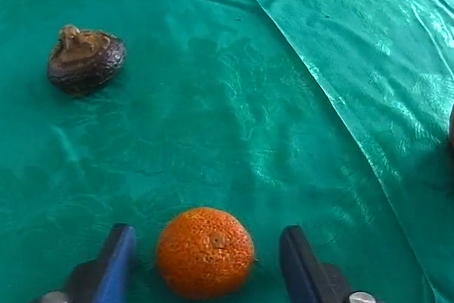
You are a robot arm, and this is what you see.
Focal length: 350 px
A crop window is centered on the dark wrinkled fruit at pixel (85, 58). To re-center it on the small orange at pixel (204, 252), which way should it slide, right or left? Answer: Right
From the camera's perspective, is 'to the left of the dark wrinkled fruit at pixel (85, 58)' a wrong description of where the small orange at pixel (204, 252) is? Answer: Yes
In top-left-origin pixel coordinates, would checking whether the y of the small orange at pixel (204, 252) exceeds the y of the dark wrinkled fruit at pixel (85, 58) return true? Answer: Yes
